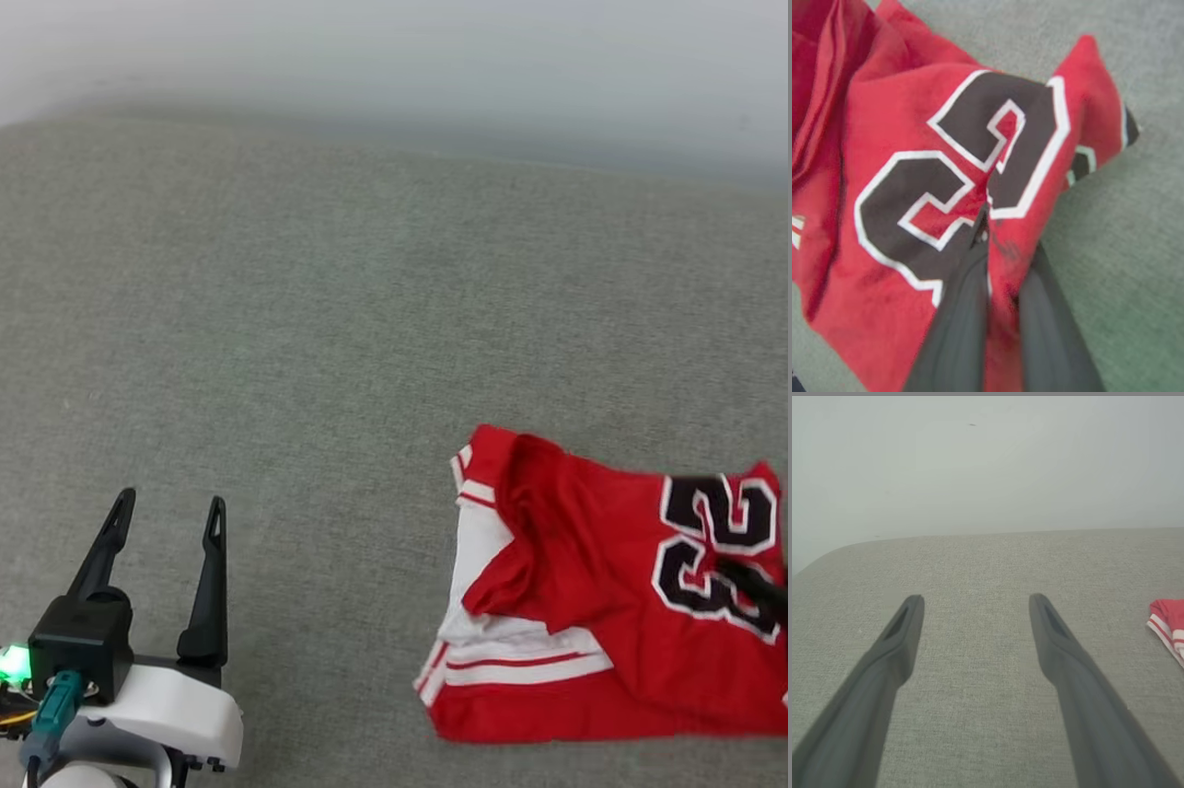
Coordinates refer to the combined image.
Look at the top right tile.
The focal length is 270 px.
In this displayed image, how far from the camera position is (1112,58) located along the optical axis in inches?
5.30

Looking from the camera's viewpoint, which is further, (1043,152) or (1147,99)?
(1147,99)

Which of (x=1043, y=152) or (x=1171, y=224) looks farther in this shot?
(x=1171, y=224)

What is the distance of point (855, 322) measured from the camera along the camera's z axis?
0.370 ft

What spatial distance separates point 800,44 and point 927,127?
0.292ft

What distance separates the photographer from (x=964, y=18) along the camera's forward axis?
180mm

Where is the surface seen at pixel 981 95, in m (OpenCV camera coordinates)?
(-0.003, -0.043, 0.113)

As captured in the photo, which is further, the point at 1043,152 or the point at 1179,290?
the point at 1179,290

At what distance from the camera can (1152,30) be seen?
132 millimetres

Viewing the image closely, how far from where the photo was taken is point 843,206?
13.7 cm

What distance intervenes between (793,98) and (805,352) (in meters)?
0.155

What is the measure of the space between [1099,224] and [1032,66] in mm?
97

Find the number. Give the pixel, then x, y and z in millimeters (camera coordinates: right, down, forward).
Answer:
(980,141), at (-3, -23, 114)

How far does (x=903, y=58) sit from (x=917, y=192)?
0.262 feet

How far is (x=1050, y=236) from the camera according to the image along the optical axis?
124mm

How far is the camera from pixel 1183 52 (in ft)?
0.405

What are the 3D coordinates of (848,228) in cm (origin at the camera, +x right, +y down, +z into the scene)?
(-6.6, 1.6, 12.8)

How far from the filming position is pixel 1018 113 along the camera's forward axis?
11.1 cm
